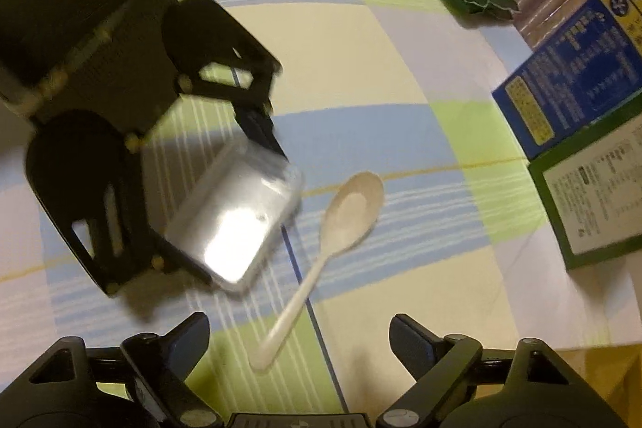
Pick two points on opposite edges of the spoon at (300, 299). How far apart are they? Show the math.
Real size ≈ 15.0 cm
Opposite edges: (256, 372), (376, 175)
Apparent size = √((376 - 256)² + (372 - 175)²) = 231 px
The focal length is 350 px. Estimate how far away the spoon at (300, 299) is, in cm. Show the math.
Distance = focal length × real size / apparent size = 350 × 15.0 / 231 = 22.7 cm
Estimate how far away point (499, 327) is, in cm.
24.5
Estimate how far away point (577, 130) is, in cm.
24.0
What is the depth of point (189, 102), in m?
0.24
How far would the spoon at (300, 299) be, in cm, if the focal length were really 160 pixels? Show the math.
Distance = focal length × real size / apparent size = 160 × 15.0 / 231 = 10.4 cm
